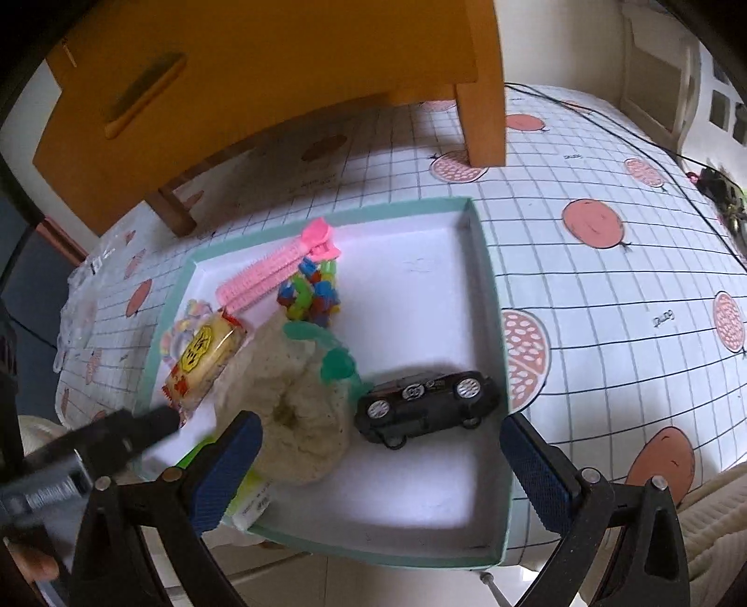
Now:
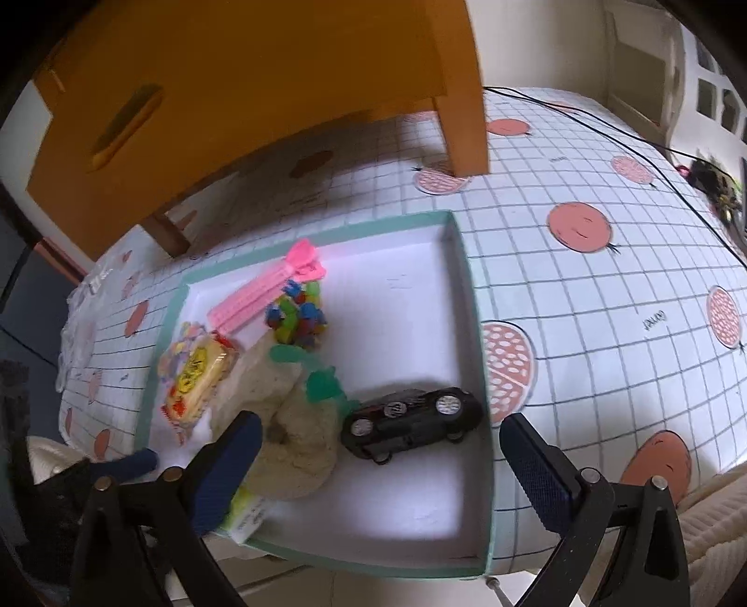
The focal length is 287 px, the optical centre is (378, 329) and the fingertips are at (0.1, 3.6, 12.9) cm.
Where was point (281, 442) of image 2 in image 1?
[288, 425]
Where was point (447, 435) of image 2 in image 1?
[462, 421]
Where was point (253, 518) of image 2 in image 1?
[257, 504]
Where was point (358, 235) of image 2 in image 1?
[374, 217]
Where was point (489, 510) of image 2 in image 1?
[505, 498]
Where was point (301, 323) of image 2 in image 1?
[315, 302]
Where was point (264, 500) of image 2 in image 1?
[270, 484]
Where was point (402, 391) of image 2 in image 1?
[419, 374]
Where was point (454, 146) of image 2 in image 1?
[472, 136]
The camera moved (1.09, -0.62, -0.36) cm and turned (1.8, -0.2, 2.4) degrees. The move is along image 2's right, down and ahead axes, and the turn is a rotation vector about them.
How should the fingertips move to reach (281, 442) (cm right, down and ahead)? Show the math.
In image 1: (288, 425)
Lens distortion: too large to triangulate
Estimated depth ≈ 16.0 cm
Right of the camera ≈ -6.0 cm
Down from the camera ≈ 6.9 cm
Offset = (right, down, depth) - fingertips = (-6.0, 6.9, 16.0) - (0.1, 3.6, 12.9) = (-6.1, 3.3, 3.1) cm
Would closing now pinch that exact spot? no
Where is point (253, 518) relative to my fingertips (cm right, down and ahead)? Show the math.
In image 1: (257, 504)
Lens distortion: too large to triangulate
Estimated depth ≈ 13.5 cm
Right of the camera ≈ -7.6 cm
Down from the camera ≈ 11.5 cm
Offset = (right, down, depth) - fingertips = (-7.6, 11.5, 13.5) - (0.1, 3.6, 12.9) = (-7.7, 7.9, 0.6) cm
Would closing now pinch that exact spot? no
